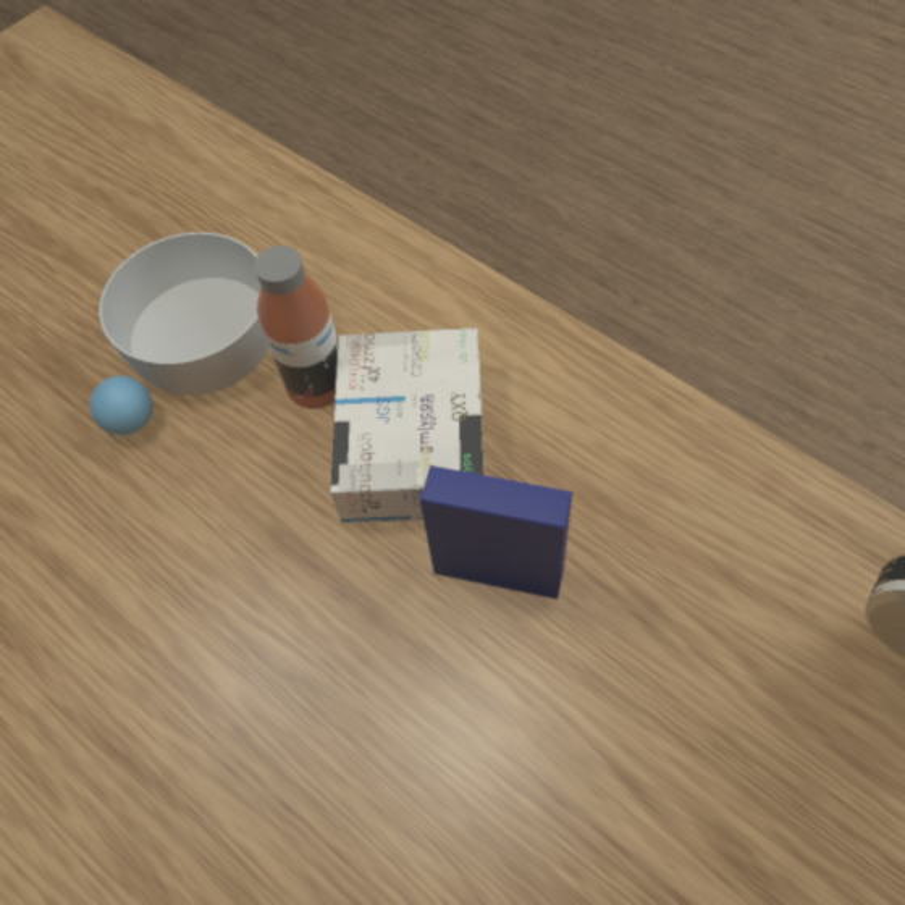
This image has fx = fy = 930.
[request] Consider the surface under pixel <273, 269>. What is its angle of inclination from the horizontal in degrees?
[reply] 0°
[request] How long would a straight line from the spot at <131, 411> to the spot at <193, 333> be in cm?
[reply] 9.4 centimetres
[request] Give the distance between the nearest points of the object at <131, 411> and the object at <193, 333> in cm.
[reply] 0.6 centimetres
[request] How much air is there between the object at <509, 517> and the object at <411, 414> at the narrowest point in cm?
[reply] 1.7 centimetres
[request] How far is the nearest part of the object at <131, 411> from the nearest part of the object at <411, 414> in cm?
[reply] 13.8 centimetres
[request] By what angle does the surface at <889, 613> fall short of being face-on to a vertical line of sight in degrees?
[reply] 90°
